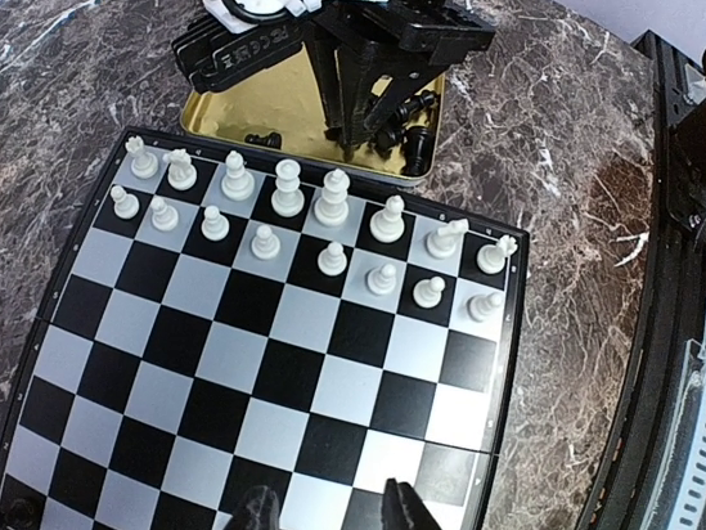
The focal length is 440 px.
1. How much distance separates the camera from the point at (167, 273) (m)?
About 0.233 metres from the camera.
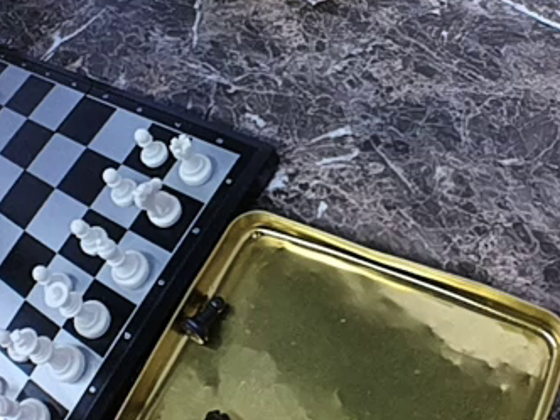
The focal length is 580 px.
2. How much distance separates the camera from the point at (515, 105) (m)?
About 0.304 metres from the camera.
